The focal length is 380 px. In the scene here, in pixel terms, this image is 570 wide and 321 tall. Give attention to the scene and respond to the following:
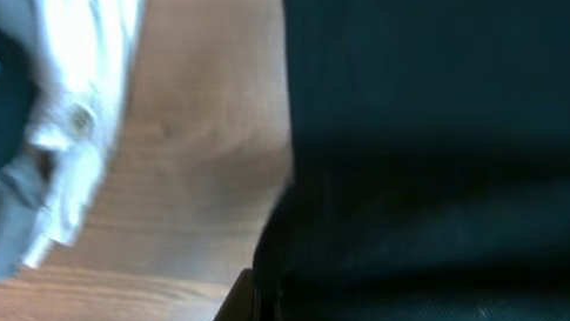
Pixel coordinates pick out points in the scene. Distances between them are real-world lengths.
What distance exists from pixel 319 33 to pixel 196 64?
8.9 centimetres

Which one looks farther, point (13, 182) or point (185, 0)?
point (185, 0)

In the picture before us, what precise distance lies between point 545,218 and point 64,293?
357 mm

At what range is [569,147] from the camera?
0.849 feet

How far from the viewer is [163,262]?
297 mm

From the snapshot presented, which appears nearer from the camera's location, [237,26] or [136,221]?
[237,26]

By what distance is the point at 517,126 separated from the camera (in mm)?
259

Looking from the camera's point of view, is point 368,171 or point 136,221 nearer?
point 368,171

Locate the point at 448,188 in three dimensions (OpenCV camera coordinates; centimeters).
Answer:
(10.9, 1.9, 26.1)

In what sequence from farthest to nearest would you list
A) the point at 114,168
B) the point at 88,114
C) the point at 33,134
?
1. the point at 114,168
2. the point at 88,114
3. the point at 33,134

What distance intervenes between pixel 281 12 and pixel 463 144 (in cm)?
15.4

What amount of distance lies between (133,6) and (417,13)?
0.615 ft

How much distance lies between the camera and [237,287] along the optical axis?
0.08 m

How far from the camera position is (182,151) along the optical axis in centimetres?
28.1

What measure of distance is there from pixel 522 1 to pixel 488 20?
0.02 metres

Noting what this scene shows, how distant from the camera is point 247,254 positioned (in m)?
0.30

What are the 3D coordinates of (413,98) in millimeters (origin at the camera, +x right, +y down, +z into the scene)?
(86, -42, 261)

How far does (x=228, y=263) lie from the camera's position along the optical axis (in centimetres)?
29.8

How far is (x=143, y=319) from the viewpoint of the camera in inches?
12.03

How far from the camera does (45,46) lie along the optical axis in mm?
210

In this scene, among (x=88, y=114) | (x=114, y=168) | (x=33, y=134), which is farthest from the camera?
(x=114, y=168)

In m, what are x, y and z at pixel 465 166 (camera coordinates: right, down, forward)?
(0.122, 0.004, 0.263)
